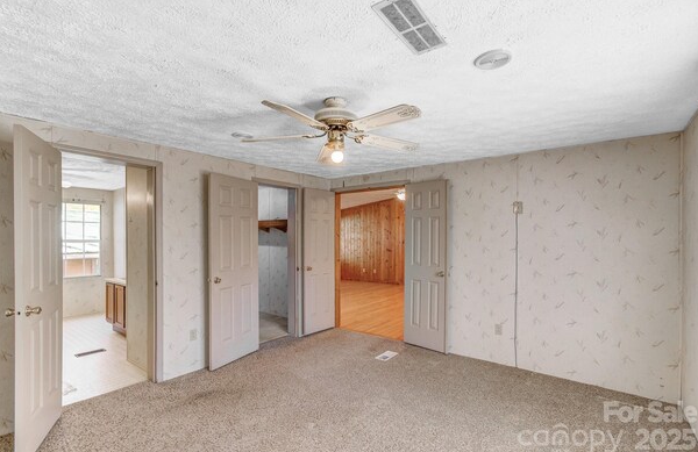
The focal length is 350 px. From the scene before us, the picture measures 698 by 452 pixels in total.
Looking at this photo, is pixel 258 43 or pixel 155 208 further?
pixel 155 208

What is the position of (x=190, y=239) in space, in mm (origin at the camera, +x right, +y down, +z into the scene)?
(-1649, 145, 3634)

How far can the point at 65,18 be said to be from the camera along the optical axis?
4.56 ft

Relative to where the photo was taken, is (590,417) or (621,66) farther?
(590,417)

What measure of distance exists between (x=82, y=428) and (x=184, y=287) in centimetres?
135

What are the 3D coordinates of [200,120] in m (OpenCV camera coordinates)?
(-1.12, -0.80, 2.64)

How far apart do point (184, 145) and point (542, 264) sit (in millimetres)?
3790

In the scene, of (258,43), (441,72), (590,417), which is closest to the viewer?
(258,43)

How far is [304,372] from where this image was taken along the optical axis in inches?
141

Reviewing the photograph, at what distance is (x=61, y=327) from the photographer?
9.19 feet

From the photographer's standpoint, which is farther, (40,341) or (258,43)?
(40,341)

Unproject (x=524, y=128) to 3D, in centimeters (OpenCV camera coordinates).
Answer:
(142, -79, 282)

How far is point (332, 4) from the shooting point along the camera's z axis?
130cm

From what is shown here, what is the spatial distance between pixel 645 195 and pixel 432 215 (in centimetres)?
200

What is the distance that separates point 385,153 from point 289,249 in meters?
2.10

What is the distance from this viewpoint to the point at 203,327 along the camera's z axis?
3719 millimetres

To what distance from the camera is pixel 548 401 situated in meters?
2.98

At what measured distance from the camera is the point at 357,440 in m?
2.40

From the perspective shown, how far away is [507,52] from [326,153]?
1.23m

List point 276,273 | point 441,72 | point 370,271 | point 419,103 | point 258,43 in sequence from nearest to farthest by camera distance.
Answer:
point 258,43 → point 441,72 → point 419,103 → point 276,273 → point 370,271

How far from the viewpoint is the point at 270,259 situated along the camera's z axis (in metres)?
6.30

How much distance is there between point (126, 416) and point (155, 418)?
0.81 ft

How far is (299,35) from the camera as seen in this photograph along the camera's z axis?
1.50m
